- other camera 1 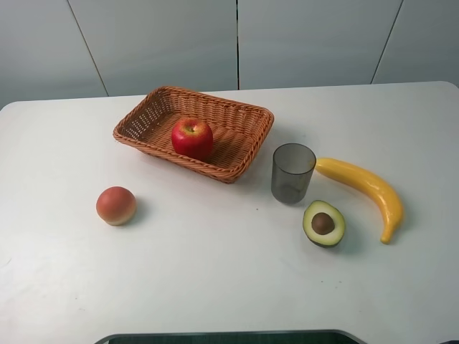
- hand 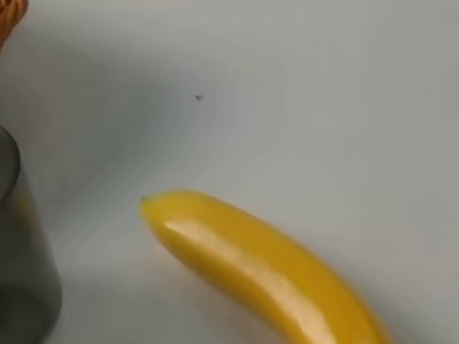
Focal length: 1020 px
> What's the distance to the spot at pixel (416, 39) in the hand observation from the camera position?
56.5 centimetres
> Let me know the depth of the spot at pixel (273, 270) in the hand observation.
42.4 centimetres
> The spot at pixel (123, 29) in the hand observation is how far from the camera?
58.9 centimetres
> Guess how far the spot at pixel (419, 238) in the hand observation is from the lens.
47.0 centimetres
